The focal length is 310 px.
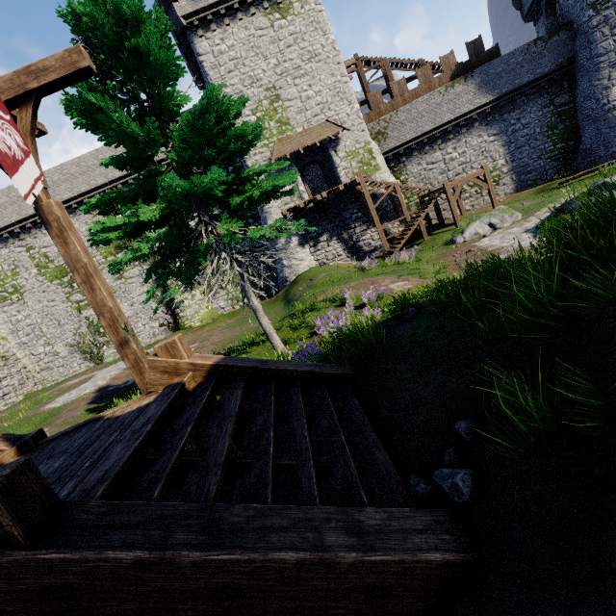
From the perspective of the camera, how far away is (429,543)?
194 centimetres

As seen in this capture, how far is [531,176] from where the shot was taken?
83.6 feet

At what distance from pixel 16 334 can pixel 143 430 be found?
33.4m

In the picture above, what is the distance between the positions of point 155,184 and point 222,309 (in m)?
20.5

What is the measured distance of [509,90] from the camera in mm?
23719

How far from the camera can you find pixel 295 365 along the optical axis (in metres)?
4.89

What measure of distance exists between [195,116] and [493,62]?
27.8 m

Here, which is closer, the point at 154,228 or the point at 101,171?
the point at 154,228

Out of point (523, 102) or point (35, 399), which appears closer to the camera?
point (35, 399)

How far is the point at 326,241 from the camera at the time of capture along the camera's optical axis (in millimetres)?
25125

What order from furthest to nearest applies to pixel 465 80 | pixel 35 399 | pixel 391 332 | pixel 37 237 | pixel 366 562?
1. pixel 37 237
2. pixel 465 80
3. pixel 35 399
4. pixel 391 332
5. pixel 366 562

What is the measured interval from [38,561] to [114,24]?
9.02 metres

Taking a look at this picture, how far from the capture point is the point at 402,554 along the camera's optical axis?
6.05 ft

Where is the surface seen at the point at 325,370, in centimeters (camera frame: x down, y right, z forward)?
(97, 28, 483)

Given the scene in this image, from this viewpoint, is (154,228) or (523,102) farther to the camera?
(523,102)

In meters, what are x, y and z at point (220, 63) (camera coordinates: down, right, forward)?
(-17.60, -6.26, 22.12)

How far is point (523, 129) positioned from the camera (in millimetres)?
24703

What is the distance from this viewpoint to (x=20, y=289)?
26.1 meters

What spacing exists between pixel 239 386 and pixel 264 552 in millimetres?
2606

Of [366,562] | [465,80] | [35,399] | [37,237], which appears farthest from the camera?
[37,237]

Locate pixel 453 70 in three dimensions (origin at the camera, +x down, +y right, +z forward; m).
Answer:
(-18.84, 11.58, 24.45)

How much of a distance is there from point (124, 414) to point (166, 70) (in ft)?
23.5

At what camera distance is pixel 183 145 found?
23.6 feet
